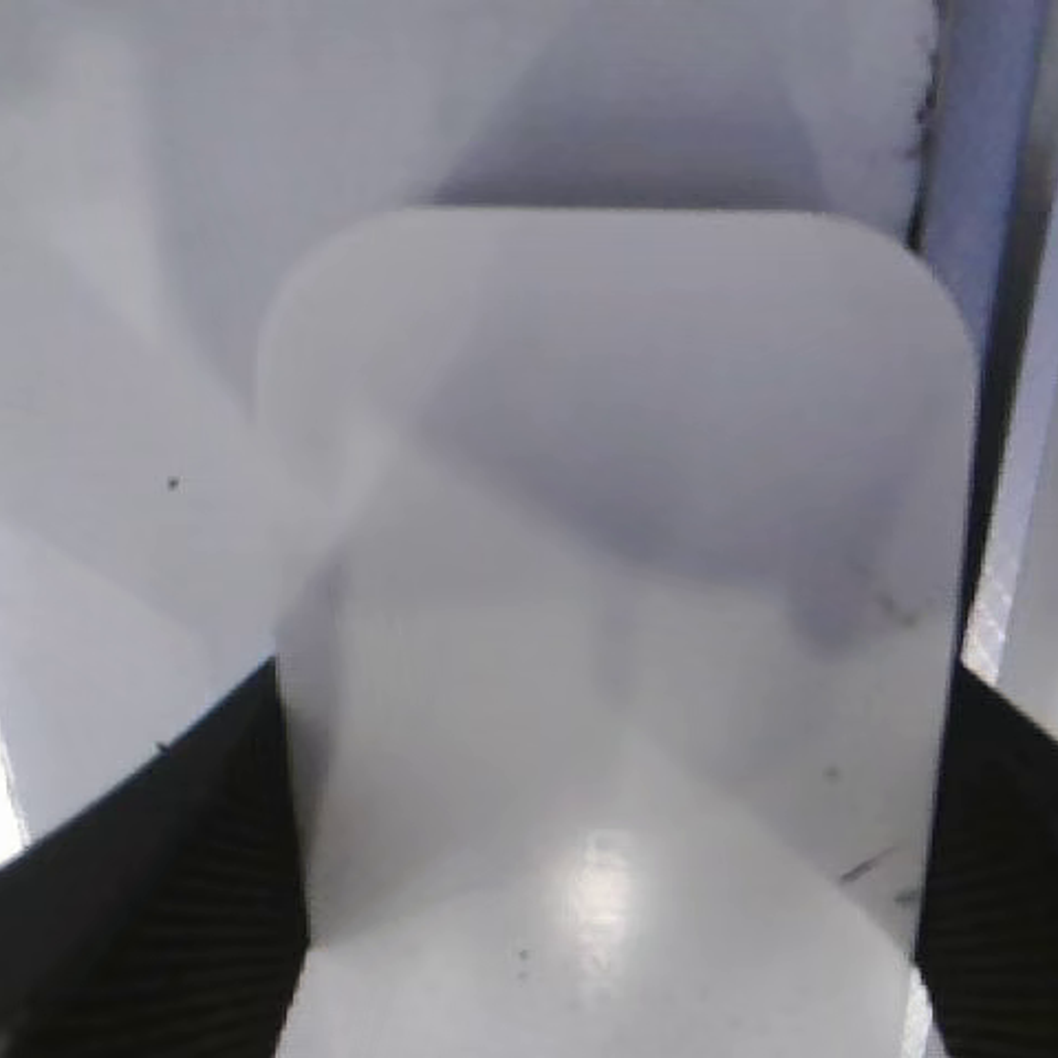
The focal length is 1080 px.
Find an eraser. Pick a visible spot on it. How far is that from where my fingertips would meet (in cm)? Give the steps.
Where the fingertips would meet: pixel (605, 715), depth ~ 12.1 cm
Eraser: pixel (611, 620), depth ~ 9.4 cm
Forward = object depth - fingertip depth = 9.4 - 12.1 = -2.7 cm
Right of the fingertips ~ 0.1 cm
Down from the fingertips ~ -1.4 cm
Distance = sqrt(forward**2 + right**2 + down**2) = sqrt((-2.7)**2 + 0.1**2 + (-1.4)**2) = 3.0 cm
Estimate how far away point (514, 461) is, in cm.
9.1
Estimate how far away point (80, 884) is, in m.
0.074
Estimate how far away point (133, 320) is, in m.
0.116
